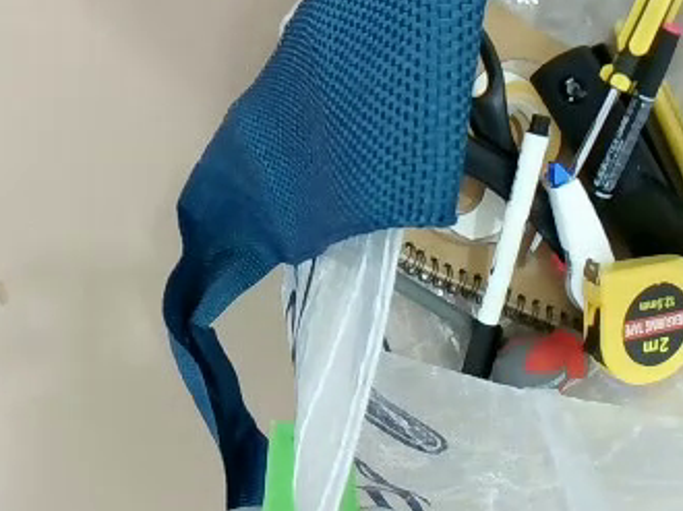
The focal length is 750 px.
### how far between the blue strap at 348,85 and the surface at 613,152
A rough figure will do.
~16 centimetres

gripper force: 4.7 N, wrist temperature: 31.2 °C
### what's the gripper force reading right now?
the gripper force is 4.7 N.

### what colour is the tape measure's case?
yellow and black

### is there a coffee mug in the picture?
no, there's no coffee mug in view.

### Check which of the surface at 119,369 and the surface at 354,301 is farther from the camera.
the surface at 119,369

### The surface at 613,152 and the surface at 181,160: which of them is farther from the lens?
the surface at 181,160

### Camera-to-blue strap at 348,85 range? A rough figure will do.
~10 centimetres

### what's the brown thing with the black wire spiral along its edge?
it's a spiral-bound notebook.

